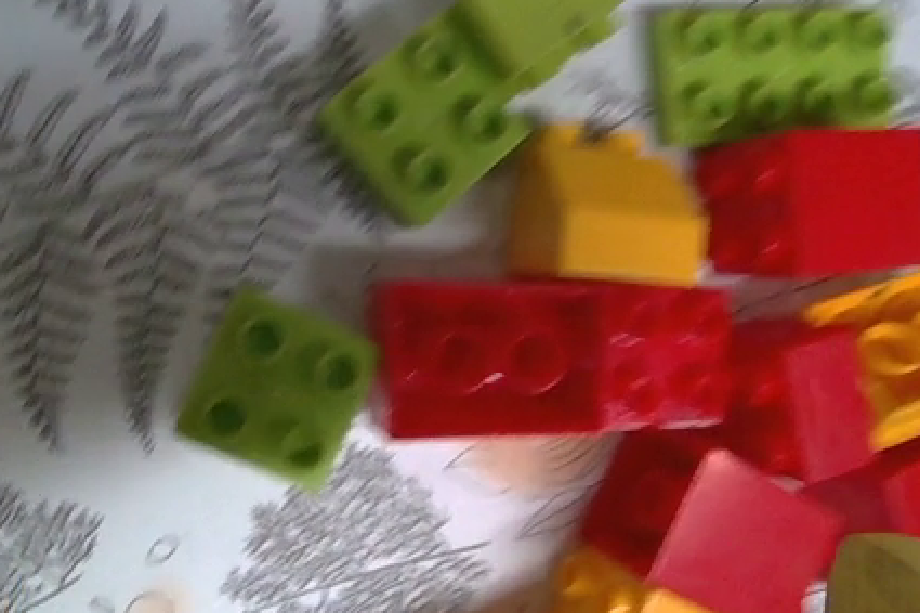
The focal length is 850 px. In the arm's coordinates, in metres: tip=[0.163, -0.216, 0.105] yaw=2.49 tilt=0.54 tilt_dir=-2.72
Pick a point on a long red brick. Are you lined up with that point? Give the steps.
Long red brick: pixel (548, 360)
Spot straight below the gripper: (304, 457)
Error right in the image: about 0.051 m
Error up in the image: about 0.017 m
Image right, in the arm's axes = (cos(yaw), sin(yaw)) = (cos(2.49), sin(2.49)) = (-0.795, 0.606)
Image up, in the arm's axes = (-sin(yaw), cos(yaw)) = (-0.606, -0.795)
Move = error right * image right + error up * image up = 0.051 * (-0.795, 0.606) + 0.017 * (-0.606, -0.795) = (-0.051, 0.017) m
Goal = tip + move = (0.163, -0.216) + (-0.051, 0.017) = (0.112, -0.199) m
Distance to move = sqrt((-0.051)^2 + 0.017^2) = 0.054 m
Lined up (within 0.02 m)? 0.054 >= 0.02, so no
